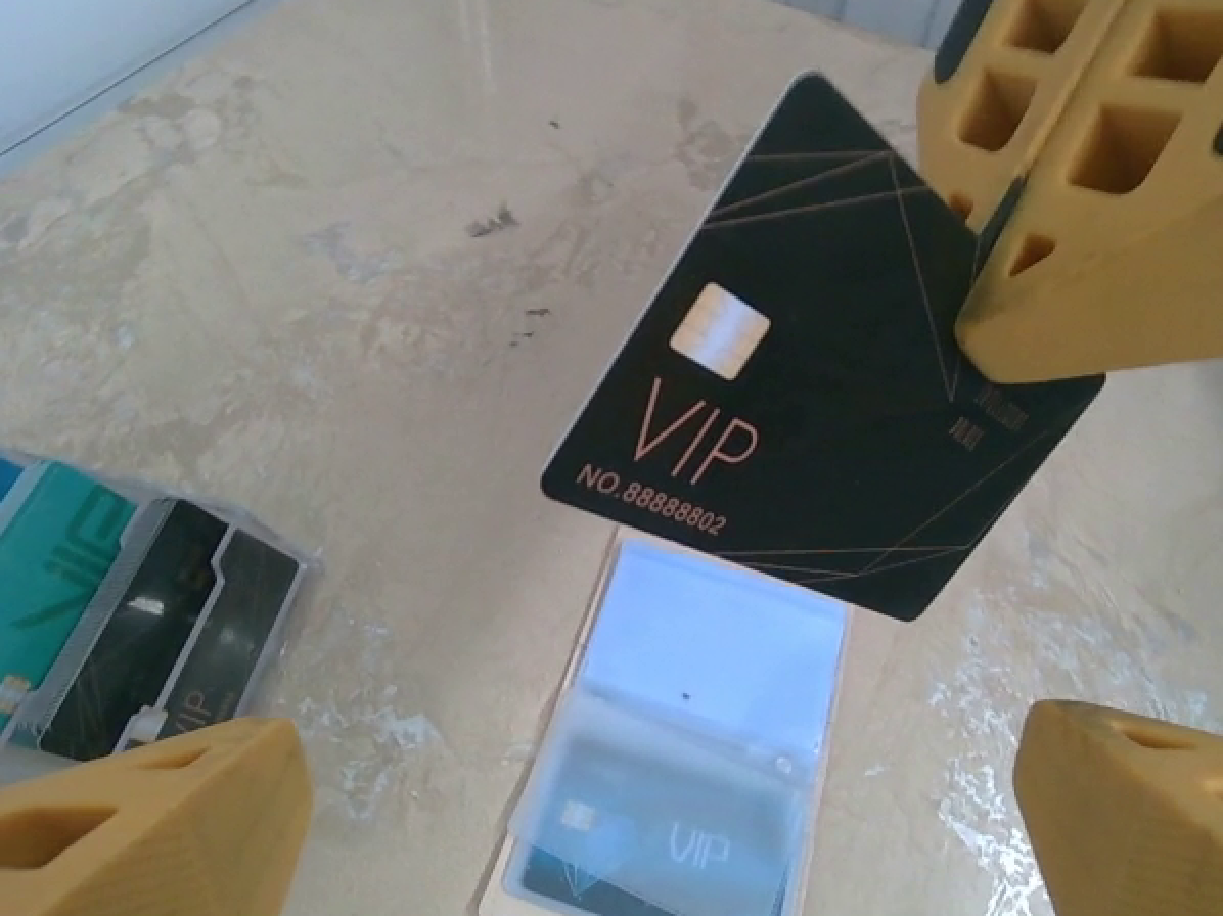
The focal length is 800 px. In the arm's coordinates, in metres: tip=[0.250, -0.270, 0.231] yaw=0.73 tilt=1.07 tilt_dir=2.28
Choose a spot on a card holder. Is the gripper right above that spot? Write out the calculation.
Card holder: pixel (708, 671)
Going straight down, the gripper lands at: (631, 914)
Error right in the image ≈ 0.029 m
Error up in the image ≈ 0.084 m
Image right, in the arm's axes = (cos(yaw), sin(yaw)) = (cos(0.73), sin(0.73)) = (0.745, 0.667)
Image up, in the arm's axes = (-sin(yaw), cos(yaw)) = (-0.667, 0.745)
Move = error right × image right + error up × image up = 0.029 × (0.745, 0.667) + 0.084 × (-0.667, 0.745) = (-0.034, 0.082) m
New position = tip + move = (0.250, -0.270) + (-0.034, 0.082) = (0.216, -0.188) m
Length of the move = √((-0.034)² + 0.082²) = 0.089 m
Lined up (within 0.02 m)? 0.089 ≥ 0.02, so no
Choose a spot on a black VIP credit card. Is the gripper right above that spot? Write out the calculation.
Black VIP credit card: pixel (798, 434)
Going straight down, the gripper lands at: (631, 914)
Error right in the image ≈ 0.019 m
Error up in the image ≈ 0.036 m
Image right, in the arm's axes = (cos(yaw), sin(yaw)) = (cos(0.73), sin(0.73)) = (0.745, 0.667)
Image up, in the arm's axes = (-sin(yaw), cos(yaw)) = (-0.667, 0.745)
Move = error right × image right + error up × image up = 0.019 × (0.745, 0.667) + 0.036 × (-0.667, 0.745) = (-0.010, 0.039) m
New position = tip + move = (0.250, -0.270) + (-0.010, 0.039) = (0.240, -0.231) m
Length of the move = √((-0.010)² + 0.039²) = 0.040 m
Lined up (within 0.02 m)? 0.040 ≥ 0.02, so no
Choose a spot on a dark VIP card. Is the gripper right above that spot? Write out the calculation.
Dark VIP card: pixel (675, 847)
Going straight down, the gripper lands at: (631, 914)
Error right in the image ≈ 0.016 m
Error up in the image ≈ 0.021 m
Image right, in the arm's axes = (cos(yaw), sin(yaw)) = (cos(0.73), sin(0.73)) = (0.745, 0.667)
Image up, in the arm's axes = (-sin(yaw), cos(yaw)) = (-0.667, 0.745)
Move = error right × image right + error up × image up = 0.016 × (0.745, 0.667) + 0.021 × (-0.667, 0.745) = (-0.002, 0.026) m
New position = tip + move = (0.250, -0.270) + (-0.002, 0.026) = (0.248, -0.244) m
Length of the move = √((-0.002)² + 0.026²) = 0.026 m
Lined up (within 0.02 m)? 0.026 ≥ 0.02, so no
